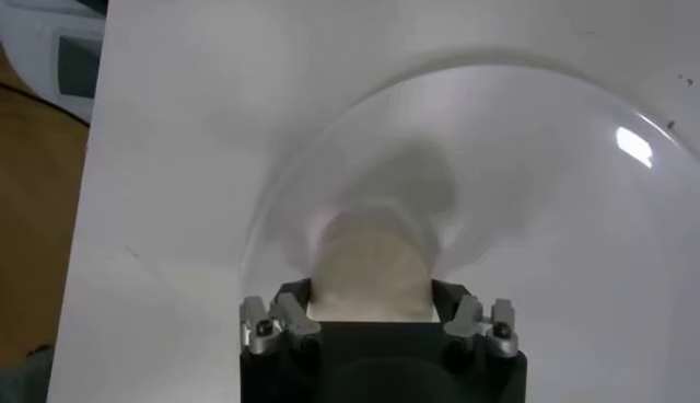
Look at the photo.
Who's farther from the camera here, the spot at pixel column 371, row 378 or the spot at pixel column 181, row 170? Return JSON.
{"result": "spot at pixel column 181, row 170"}
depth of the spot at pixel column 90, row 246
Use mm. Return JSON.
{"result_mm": 252}
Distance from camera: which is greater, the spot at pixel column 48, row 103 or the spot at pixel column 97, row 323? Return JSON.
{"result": "spot at pixel column 48, row 103"}
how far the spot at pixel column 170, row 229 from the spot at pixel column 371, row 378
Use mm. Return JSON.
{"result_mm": 187}
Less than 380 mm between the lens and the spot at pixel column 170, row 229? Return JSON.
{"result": true}
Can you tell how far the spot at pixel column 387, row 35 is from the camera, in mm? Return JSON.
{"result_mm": 246}
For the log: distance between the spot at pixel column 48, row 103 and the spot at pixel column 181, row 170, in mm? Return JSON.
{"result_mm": 1068}
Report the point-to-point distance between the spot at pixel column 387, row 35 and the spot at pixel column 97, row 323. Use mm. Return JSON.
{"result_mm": 288}
